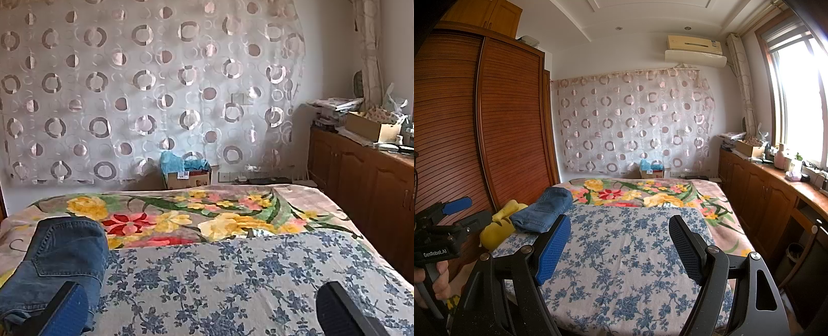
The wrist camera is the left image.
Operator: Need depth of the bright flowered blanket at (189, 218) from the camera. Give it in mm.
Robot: 1321 mm.
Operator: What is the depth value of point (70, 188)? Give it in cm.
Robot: 217.2 cm.
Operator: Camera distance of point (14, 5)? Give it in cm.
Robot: 170.5 cm.
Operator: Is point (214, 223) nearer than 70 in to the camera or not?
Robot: Yes.
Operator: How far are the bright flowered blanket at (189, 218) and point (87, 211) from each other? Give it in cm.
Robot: 46.3 cm.
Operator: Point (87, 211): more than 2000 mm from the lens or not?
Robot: No.
